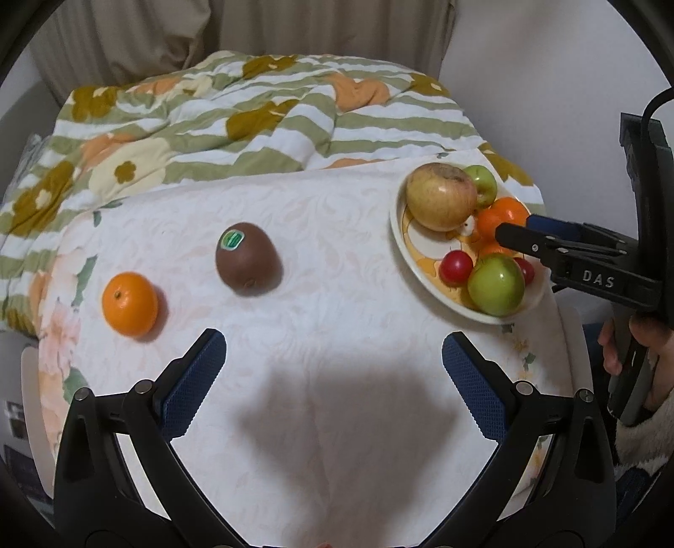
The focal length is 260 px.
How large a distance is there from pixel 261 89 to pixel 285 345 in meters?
0.810

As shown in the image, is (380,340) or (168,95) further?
(168,95)

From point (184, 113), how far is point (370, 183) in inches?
27.43

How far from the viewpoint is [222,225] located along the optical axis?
0.249 m

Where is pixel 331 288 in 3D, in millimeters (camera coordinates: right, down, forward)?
(-4, 26, 229)

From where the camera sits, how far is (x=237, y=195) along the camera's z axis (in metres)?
0.269

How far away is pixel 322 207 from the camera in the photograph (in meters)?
0.270

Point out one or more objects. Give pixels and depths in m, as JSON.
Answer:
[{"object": "kiwi", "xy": [247, 259], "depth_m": 0.194}, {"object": "low table", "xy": [337, 422], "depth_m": 0.175}, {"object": "cream plate", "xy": [398, 236], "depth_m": 0.219}, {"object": "mandarin", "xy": [129, 304], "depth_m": 0.160}]

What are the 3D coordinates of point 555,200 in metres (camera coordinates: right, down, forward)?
(0.681, -0.177, 0.573)

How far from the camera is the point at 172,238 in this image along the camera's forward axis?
23.7 centimetres

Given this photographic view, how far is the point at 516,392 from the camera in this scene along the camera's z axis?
0.198 feet

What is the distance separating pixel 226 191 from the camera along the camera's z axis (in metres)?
0.271

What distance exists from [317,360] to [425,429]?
0.366ft

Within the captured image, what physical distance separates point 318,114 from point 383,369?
1.975ft

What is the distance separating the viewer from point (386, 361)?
0.202m

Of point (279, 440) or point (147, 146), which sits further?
point (147, 146)

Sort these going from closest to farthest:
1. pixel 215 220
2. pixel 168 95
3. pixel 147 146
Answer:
pixel 215 220 → pixel 147 146 → pixel 168 95

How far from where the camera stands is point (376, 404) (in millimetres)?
184
